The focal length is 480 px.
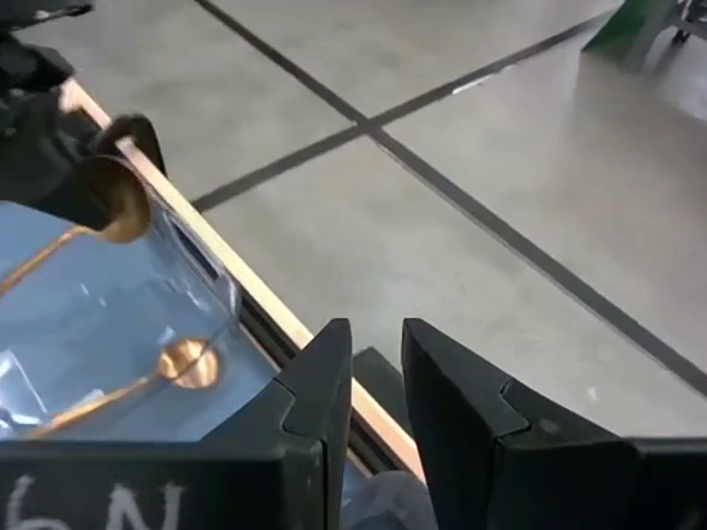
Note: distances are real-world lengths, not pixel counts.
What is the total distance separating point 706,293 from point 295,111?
163.0 cm

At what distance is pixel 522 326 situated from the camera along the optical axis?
1.446 m

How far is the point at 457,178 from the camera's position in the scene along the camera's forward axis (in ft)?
5.962

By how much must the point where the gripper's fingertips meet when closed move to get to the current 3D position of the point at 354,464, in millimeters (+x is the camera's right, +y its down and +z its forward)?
(-7, 136, 260)

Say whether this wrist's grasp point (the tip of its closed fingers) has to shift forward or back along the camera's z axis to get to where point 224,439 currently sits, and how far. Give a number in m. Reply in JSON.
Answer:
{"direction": "back", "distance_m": 0.052}

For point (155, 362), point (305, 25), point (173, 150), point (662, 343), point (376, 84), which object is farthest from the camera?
point (305, 25)

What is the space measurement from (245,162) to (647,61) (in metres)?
2.142

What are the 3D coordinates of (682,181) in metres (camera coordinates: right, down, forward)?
(1.307, -0.331, 1.918)

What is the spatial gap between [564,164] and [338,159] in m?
0.909

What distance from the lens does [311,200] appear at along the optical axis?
168.0 cm

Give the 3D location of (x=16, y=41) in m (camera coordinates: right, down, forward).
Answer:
(-0.174, -0.115, 0.239)

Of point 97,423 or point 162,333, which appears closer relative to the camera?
point 97,423

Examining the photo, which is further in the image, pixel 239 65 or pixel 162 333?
pixel 239 65

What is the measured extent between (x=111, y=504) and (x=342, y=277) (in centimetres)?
146.3

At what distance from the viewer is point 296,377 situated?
0.075 meters

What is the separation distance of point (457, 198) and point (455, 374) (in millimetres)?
1735

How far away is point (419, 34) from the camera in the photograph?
2.462 metres

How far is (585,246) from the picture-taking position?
1.668 metres

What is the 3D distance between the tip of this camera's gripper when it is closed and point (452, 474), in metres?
0.037

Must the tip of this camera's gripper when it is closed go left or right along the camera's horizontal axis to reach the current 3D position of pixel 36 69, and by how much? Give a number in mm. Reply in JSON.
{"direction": "left", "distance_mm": 186}

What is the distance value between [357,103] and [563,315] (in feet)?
3.949

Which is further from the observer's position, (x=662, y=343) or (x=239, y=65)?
(x=239, y=65)

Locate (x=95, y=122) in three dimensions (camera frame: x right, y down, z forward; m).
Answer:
(-0.304, -0.168, 0.551)

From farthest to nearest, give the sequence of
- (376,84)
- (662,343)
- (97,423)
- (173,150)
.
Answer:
1. (376,84)
2. (173,150)
3. (662,343)
4. (97,423)

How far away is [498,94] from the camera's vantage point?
2.186 m

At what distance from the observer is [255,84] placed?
208.2 cm

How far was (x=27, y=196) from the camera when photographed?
0.241 metres
